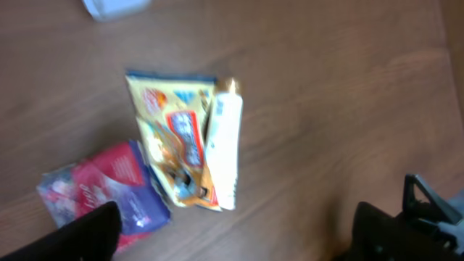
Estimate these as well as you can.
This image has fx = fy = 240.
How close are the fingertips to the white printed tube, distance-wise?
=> That's about 281 mm.
